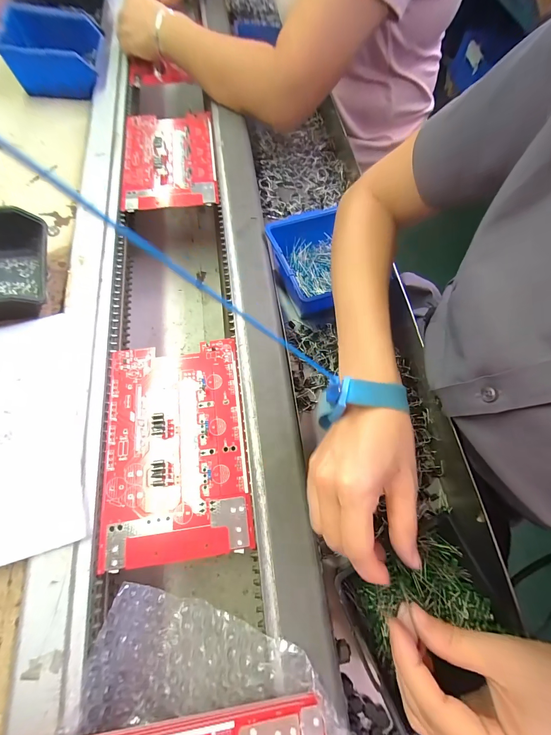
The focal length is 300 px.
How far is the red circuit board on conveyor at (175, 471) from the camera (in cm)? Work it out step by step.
Endpoints: (148, 348), (148, 567)
Actual span ~ 20.5 cm
Span in pixels = 567 - 348 = 219 px
Distance from the camera = focal length * actual span / span in pixels = 300 * 20.5 / 219 = 28.1 cm
